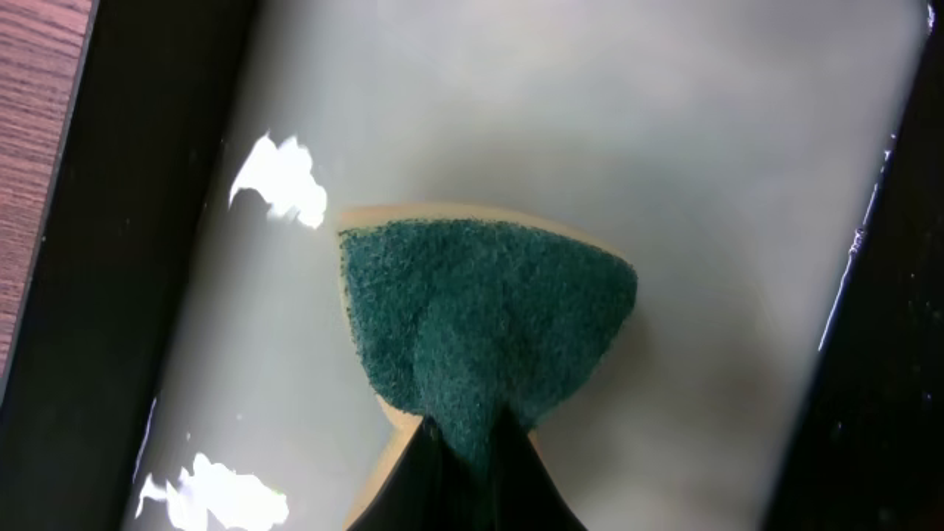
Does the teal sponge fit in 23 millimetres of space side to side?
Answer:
No
